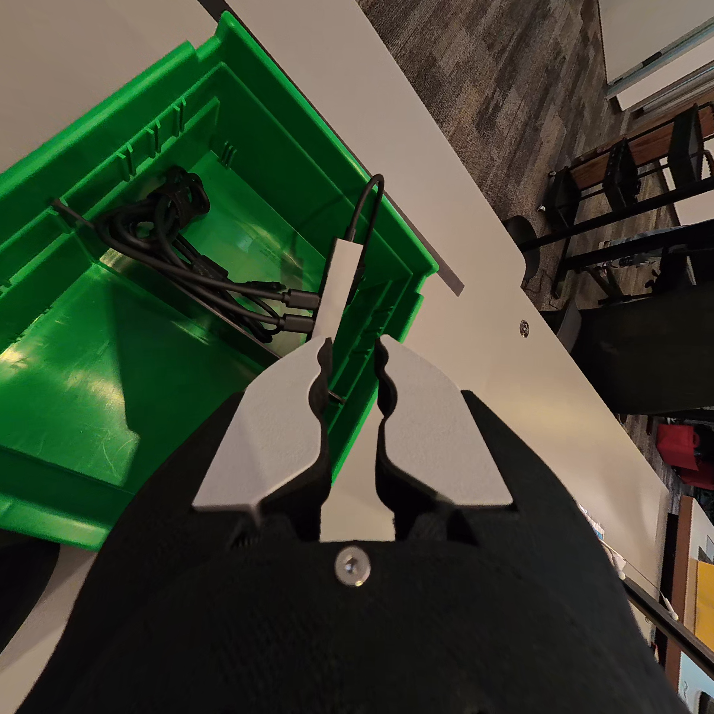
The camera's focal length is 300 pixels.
Is the point at (649, 290) further away from the camera than the point at (48, 434)? Answer yes or no. Answer: yes
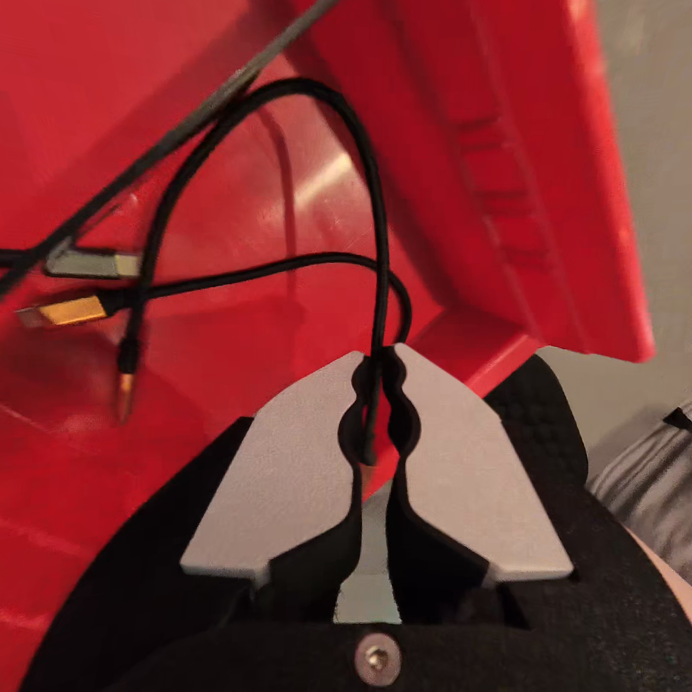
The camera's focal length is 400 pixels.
Is the point at (535, 197) further away from the camera than the point at (166, 529)? Answer yes or no. Answer: yes
